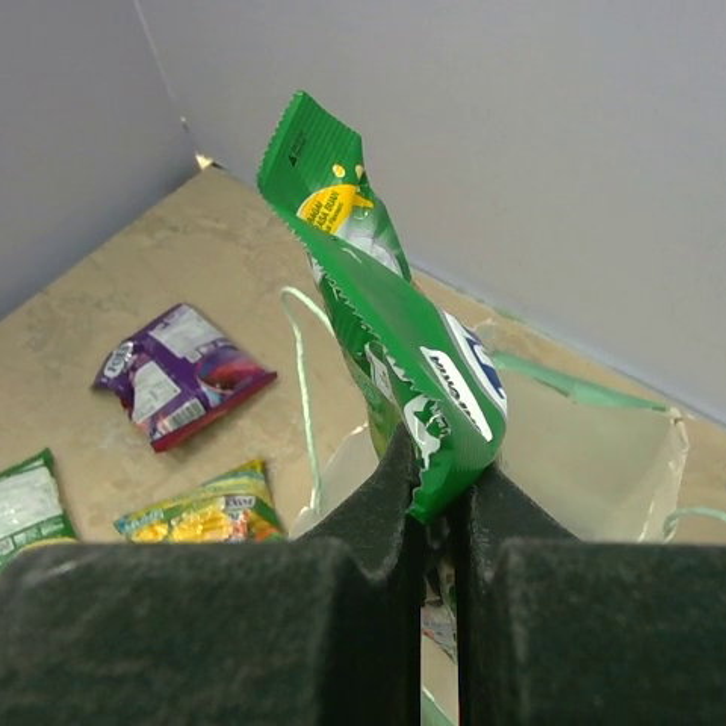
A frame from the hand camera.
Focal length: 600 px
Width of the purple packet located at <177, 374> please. 4.8 inches
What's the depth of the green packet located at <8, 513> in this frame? 20.2 inches
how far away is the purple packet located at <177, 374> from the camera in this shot 23.2 inches
